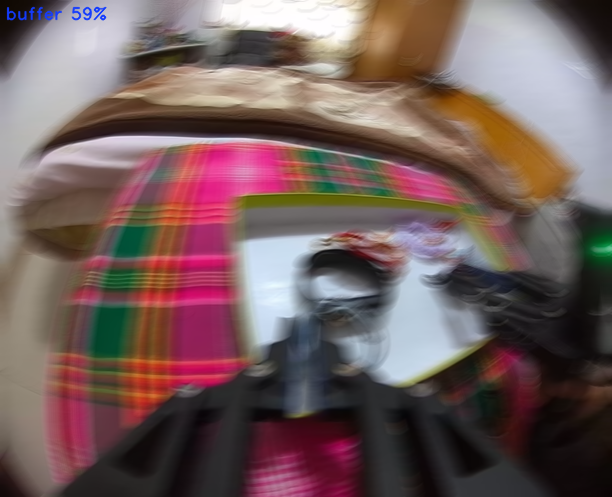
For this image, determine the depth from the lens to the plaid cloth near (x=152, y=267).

14.7cm

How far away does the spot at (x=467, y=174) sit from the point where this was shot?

50.9cm

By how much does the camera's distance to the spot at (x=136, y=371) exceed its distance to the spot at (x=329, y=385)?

3.3cm

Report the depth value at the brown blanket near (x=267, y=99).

61.4cm

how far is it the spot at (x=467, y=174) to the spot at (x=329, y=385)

69.7cm

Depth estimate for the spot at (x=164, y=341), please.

12.0cm

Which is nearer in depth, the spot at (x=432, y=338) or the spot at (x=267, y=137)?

The spot at (x=432, y=338)

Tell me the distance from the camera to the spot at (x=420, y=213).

23.3cm

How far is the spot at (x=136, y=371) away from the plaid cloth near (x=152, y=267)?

7.6cm

